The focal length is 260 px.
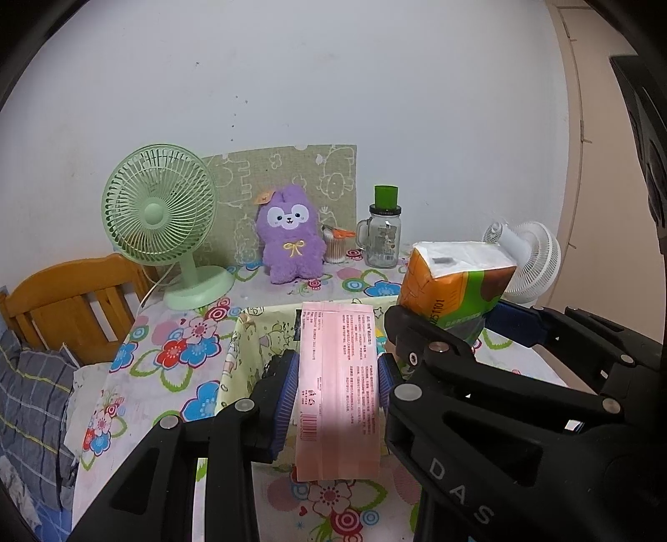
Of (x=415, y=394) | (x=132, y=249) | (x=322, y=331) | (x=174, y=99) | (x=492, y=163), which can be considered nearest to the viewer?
(x=415, y=394)

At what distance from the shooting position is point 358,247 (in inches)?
26.91

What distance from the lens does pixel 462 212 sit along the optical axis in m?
0.733

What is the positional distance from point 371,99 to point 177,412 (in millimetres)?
741

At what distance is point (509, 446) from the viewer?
3.9 centimetres

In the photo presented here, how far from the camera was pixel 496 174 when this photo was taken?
69.6 cm

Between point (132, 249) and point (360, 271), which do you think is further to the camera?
point (360, 271)

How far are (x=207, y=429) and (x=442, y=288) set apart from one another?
0.095 m

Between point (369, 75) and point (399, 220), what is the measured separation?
1.293 ft

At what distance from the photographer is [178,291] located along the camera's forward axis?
0.478 meters

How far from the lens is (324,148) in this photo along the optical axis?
21.66 inches

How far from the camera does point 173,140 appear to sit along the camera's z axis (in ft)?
1.413

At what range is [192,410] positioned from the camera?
26.2 cm

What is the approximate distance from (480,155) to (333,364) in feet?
2.794

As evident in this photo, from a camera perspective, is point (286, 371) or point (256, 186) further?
point (256, 186)

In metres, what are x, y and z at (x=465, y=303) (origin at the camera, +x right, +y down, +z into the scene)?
(0.056, 0.005, 0.101)

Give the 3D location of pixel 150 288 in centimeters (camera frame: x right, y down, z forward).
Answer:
(-48.2, -0.8, 54.0)

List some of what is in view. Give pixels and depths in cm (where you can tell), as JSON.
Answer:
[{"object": "green desk fan", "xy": [161, 209], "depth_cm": 31.6}, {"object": "purple plush", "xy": [290, 238], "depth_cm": 51.4}, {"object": "wooden headboard", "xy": [71, 300]}, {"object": "flat pink pack", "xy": [340, 392], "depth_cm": 10.8}, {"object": "cartoon-print fabric box", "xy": [244, 359], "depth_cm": 24.7}, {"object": "green lid", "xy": [386, 197], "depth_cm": 51.4}]
